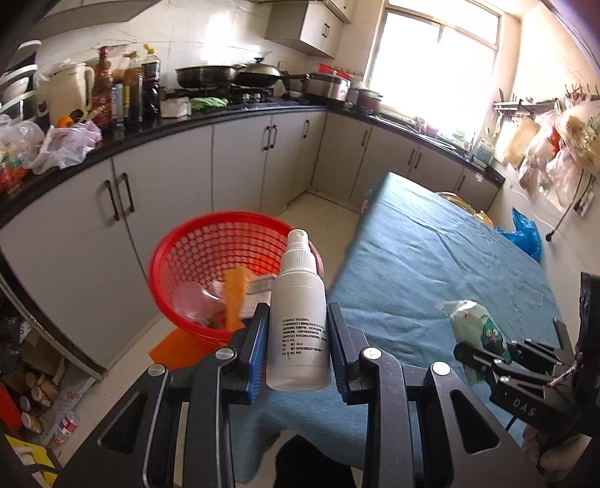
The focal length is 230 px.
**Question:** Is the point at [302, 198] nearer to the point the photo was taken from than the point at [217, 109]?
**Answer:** no

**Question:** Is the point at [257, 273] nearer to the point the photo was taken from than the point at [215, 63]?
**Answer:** yes

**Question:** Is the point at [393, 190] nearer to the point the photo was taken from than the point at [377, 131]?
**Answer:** yes

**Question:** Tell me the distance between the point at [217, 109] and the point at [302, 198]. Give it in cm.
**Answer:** 119.0 centimetres

